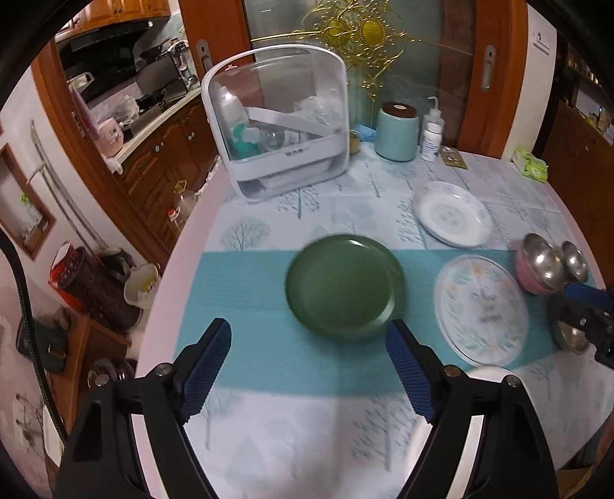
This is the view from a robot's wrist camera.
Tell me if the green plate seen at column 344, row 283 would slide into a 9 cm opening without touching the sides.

No

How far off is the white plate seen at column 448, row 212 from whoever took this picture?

41.3 cm

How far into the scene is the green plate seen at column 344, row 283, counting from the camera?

34.9 cm

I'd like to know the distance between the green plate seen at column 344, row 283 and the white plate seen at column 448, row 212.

27.7 cm

